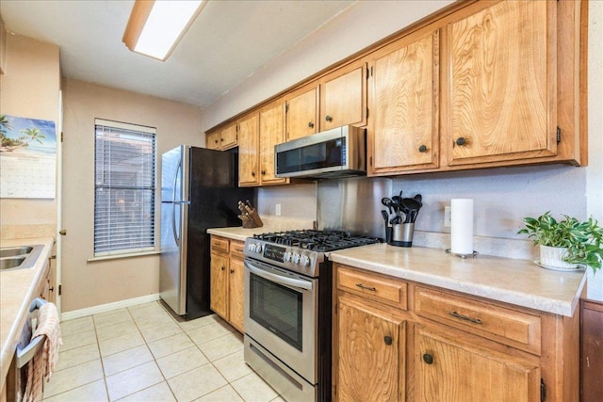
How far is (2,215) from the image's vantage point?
2105 millimetres

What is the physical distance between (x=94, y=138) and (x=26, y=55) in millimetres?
970

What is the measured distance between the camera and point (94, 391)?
5.76ft

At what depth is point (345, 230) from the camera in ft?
7.15

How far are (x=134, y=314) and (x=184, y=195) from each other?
1.46 metres

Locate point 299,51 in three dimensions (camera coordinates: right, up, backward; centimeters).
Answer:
(-2, 125, -223)

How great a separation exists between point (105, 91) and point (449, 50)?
349 cm

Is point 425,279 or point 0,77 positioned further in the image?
point 0,77

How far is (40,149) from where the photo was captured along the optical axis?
2.22 m

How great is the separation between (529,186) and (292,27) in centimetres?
189

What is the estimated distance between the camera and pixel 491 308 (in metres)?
0.96

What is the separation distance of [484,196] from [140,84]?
3.48 meters

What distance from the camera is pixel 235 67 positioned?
265 cm

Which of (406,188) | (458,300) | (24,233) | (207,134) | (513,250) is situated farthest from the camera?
(207,134)

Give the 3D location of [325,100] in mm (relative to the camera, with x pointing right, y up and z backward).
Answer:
(184, 772, -2055)

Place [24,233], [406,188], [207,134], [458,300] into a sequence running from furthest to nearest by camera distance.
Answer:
1. [207,134]
2. [24,233]
3. [406,188]
4. [458,300]

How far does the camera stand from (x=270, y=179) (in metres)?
2.61

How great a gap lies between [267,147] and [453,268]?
6.43ft

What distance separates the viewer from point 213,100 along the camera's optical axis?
351cm

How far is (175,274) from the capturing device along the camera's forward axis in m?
2.86

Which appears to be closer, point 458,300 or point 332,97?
point 458,300

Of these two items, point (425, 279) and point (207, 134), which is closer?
point (425, 279)

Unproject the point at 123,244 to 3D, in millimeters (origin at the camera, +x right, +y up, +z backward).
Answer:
(-2128, -519, -3215)
